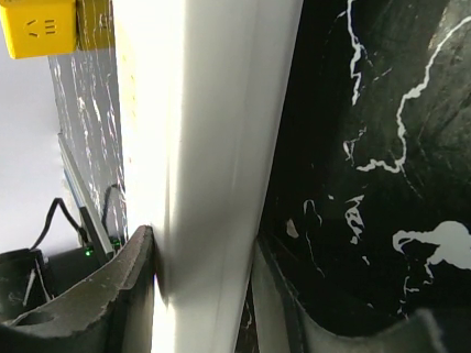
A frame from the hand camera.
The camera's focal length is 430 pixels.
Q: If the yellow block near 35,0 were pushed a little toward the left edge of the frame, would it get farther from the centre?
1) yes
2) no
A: 1) yes
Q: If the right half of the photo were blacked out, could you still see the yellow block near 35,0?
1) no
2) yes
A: 2) yes
